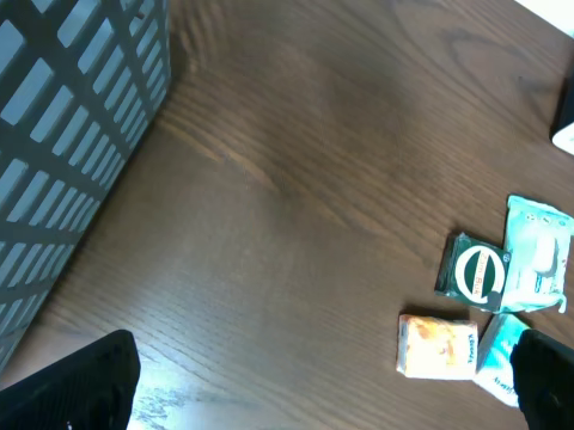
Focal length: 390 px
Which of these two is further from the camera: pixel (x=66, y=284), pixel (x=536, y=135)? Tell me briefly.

Pixel (x=536, y=135), it's more distant.

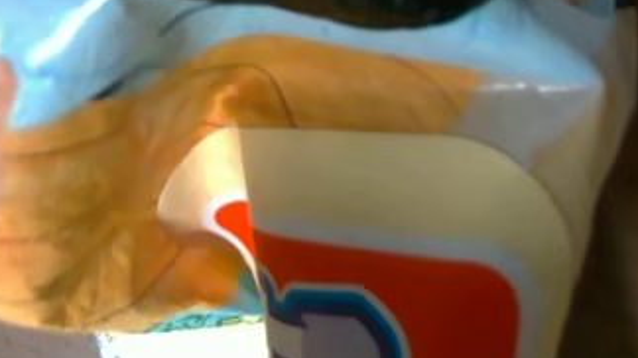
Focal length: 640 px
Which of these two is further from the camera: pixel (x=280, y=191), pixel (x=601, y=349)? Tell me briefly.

Pixel (x=601, y=349), it's more distant.

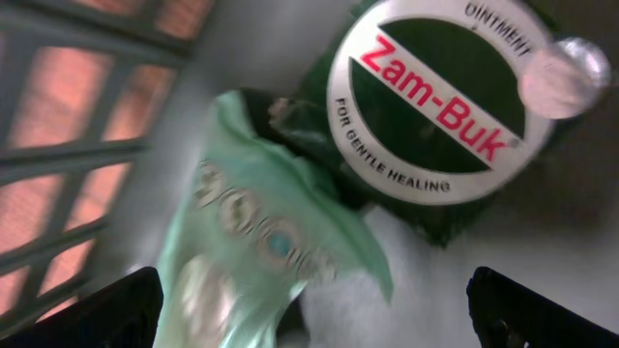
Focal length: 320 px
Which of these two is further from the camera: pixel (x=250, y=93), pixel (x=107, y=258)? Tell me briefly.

Pixel (x=107, y=258), it's more distant.

